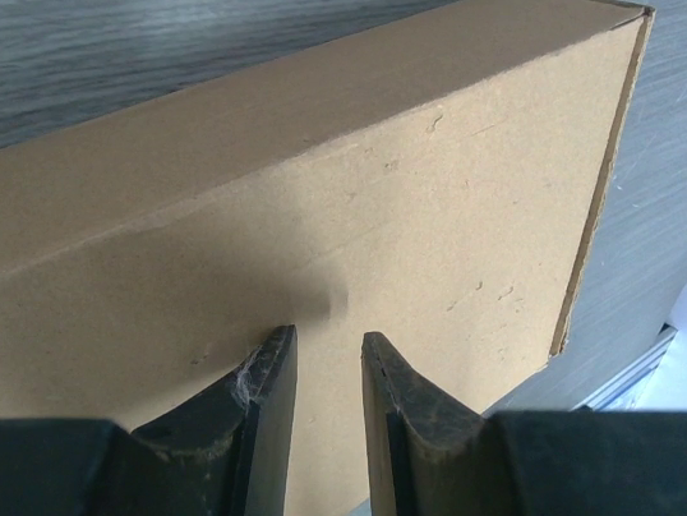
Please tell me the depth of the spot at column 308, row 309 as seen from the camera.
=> 0.145 m.
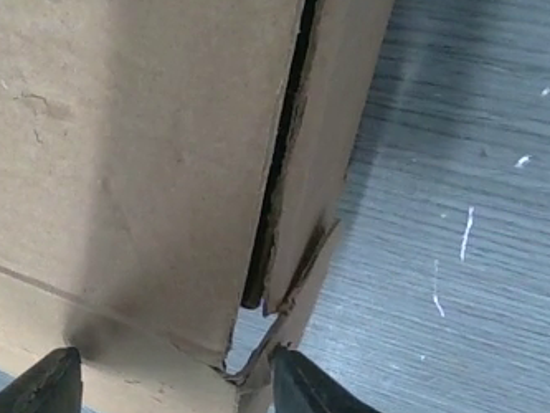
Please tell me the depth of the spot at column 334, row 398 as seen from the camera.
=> 0.106 m.
